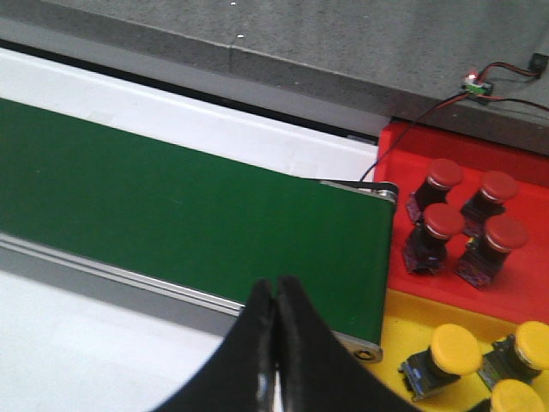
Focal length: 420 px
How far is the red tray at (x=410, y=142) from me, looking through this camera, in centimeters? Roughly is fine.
Somewhere near 56 cm.
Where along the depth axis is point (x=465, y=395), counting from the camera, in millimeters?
Roughly 368 mm from the viewpoint.
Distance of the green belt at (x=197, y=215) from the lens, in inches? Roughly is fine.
Depth: 15 in.
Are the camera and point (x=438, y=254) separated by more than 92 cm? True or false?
False.
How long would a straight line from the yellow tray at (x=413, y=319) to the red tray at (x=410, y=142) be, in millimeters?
The distance is about 248 mm.
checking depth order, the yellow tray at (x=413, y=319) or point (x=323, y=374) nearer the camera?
The nearer one is point (x=323, y=374).
